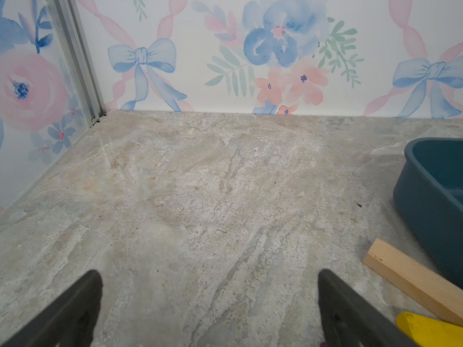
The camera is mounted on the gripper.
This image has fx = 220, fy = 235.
Q1. Could you estimate how far the yellow block seen at (431, 332) is from the fingertips of the gripper? Roughly is fine. Spell it out.
A1. Seven inches.

